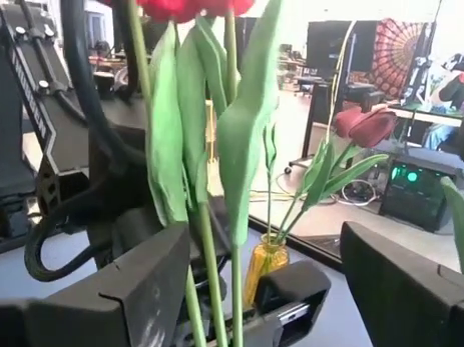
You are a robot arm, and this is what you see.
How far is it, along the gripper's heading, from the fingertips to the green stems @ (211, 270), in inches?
0.9in

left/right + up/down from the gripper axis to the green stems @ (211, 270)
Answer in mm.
left: 22mm, down: 30mm

